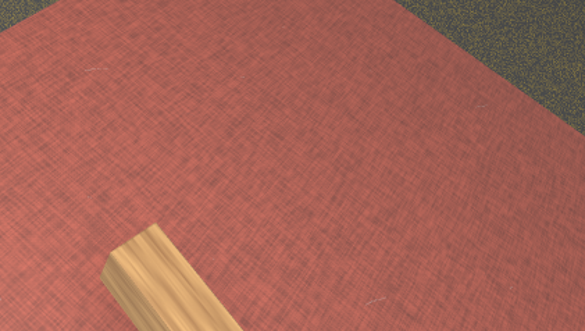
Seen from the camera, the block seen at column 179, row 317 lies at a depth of 31.4 cm.
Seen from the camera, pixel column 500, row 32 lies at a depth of 242.0 cm.
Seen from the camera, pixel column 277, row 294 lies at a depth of 40.8 cm.
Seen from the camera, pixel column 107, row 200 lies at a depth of 38.3 cm.
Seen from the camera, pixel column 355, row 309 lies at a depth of 43.3 cm.
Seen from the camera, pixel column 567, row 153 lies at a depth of 66.7 cm.
